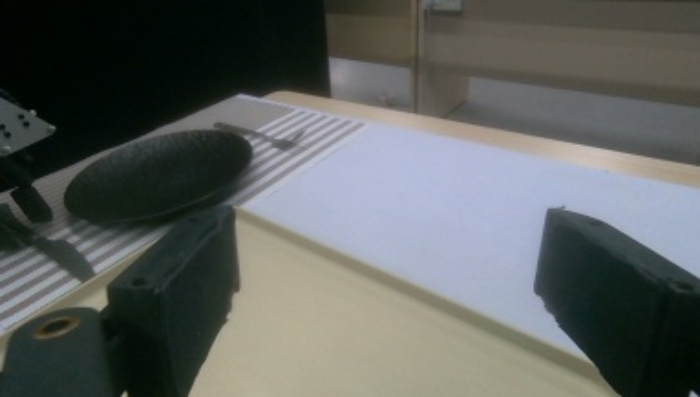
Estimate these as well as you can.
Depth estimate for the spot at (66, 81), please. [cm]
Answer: ~57.1 cm
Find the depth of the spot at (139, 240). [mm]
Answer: ~381 mm
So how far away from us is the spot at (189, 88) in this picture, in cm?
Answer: ~72.7 cm
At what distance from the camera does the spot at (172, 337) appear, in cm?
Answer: ~6.5 cm
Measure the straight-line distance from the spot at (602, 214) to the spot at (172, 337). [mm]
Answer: ~404 mm
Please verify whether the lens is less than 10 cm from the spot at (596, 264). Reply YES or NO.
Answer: YES
